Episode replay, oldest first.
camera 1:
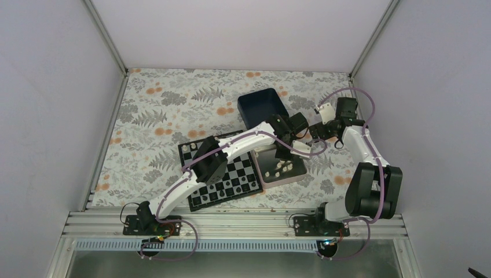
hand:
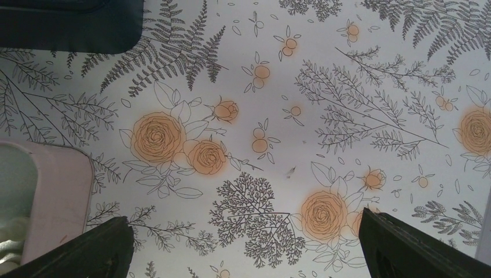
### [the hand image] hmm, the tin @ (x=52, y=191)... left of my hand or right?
left

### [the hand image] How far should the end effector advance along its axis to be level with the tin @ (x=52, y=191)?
approx. 35 mm

